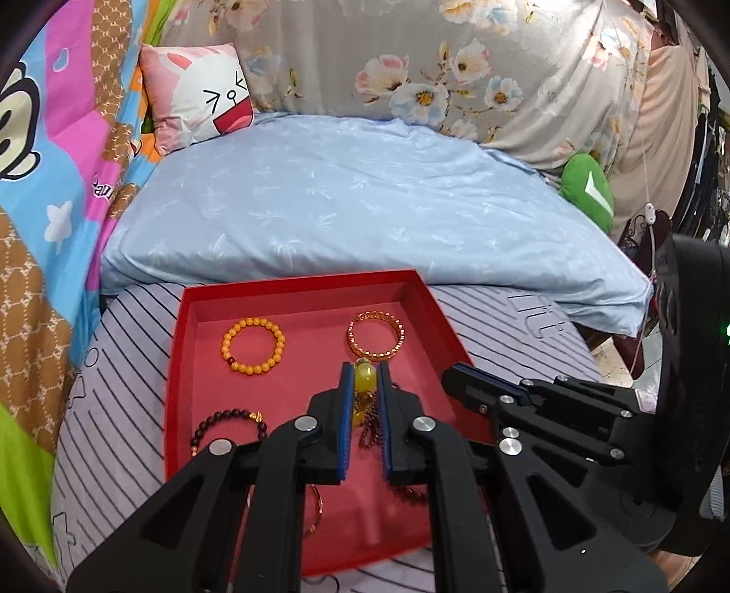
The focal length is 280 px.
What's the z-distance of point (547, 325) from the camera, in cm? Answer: 34.3 centimeters
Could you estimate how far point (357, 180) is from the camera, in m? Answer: 0.483 meters
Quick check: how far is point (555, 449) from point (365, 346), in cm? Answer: 21.2 centimeters
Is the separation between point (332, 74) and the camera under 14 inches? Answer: no
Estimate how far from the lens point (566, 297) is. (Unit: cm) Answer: 43.1 centimeters
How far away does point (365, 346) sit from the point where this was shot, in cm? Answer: 27.3 centimeters
